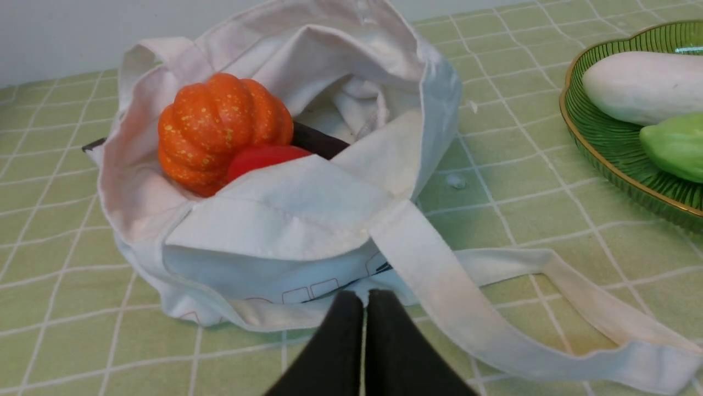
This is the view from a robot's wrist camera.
the surface at x=515, y=180 depth value (millimeters) = 345
the surface at x=375, y=28 depth value (millimeters) = 302
the surface at x=592, y=137 depth value (millimeters) = 357
the surface at x=27, y=112 depth value (millimeters) = 496
